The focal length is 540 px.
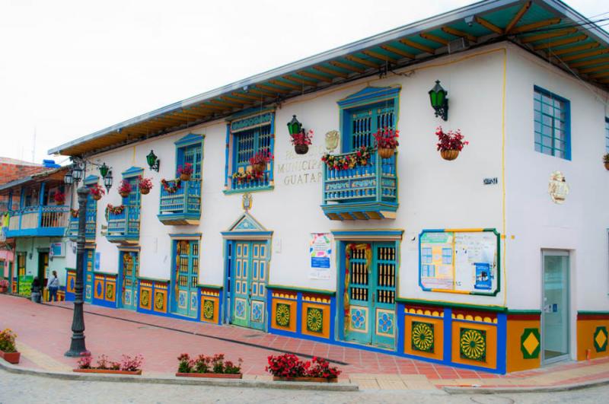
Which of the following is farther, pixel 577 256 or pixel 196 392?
pixel 577 256

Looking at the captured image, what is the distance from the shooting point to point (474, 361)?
403 inches

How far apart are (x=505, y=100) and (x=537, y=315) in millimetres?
4185

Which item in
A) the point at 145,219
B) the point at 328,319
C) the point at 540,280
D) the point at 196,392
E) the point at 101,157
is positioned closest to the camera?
the point at 196,392

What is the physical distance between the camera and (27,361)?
11.0 metres

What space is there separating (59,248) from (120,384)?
19.3 m

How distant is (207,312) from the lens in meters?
16.8

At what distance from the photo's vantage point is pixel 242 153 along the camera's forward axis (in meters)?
16.6

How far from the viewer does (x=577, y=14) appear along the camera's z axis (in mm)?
9664

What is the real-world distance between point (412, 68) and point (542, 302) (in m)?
5.59

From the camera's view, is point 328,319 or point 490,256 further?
point 328,319

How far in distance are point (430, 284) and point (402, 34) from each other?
16.6 ft

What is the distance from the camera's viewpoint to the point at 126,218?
20141 millimetres

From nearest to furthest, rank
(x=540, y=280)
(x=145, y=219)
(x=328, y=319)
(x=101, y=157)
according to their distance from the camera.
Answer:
1. (x=540, y=280)
2. (x=328, y=319)
3. (x=145, y=219)
4. (x=101, y=157)

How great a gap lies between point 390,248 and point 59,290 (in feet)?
64.5

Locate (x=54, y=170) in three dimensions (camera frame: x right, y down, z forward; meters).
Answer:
(-11.59, -1.45, 24.98)

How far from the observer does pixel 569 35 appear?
10.3 m

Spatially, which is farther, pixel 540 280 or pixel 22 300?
pixel 22 300

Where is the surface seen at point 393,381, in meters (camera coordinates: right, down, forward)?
(1.56, 3.16, 9.49)

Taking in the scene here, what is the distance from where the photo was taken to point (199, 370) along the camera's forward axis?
9500 millimetres

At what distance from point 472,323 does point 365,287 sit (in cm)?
287

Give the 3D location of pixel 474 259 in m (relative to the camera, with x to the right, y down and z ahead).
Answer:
(3.30, 1.12, 10.45)

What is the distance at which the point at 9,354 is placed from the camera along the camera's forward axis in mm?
10680
